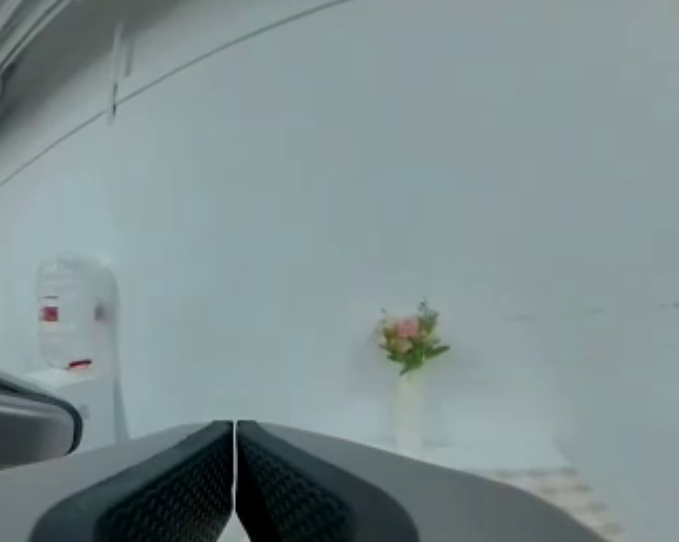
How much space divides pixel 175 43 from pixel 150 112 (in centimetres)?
32.9

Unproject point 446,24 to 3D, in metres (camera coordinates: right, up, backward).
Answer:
(0.354, 0.701, -0.808)

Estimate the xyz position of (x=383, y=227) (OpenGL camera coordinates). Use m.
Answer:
(0.115, 0.110, -0.835)

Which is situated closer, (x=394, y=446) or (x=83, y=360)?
(x=394, y=446)

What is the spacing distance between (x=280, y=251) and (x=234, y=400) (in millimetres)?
474

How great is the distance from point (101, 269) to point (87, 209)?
1.075ft

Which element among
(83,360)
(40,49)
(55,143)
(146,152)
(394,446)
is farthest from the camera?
(40,49)

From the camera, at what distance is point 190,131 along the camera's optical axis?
97.0 centimetres

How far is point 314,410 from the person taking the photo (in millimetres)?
843

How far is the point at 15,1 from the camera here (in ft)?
2.17

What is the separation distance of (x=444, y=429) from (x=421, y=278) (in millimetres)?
379

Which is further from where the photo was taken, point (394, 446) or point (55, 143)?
point (55, 143)

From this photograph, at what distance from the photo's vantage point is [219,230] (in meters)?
0.93

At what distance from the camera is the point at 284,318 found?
0.88 metres

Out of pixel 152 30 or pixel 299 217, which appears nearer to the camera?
pixel 299 217

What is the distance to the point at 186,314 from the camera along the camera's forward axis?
940 mm

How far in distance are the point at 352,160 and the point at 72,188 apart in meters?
1.28

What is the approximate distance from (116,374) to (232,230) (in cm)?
74.5

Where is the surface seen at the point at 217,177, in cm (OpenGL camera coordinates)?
(-38.1, 30.5, -93.9)

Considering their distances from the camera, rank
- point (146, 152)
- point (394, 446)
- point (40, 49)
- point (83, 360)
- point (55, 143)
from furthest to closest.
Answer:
1. point (40, 49)
2. point (55, 143)
3. point (146, 152)
4. point (83, 360)
5. point (394, 446)

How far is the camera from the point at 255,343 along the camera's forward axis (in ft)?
2.91

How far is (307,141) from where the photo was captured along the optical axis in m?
0.88

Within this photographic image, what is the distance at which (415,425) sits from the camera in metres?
0.74
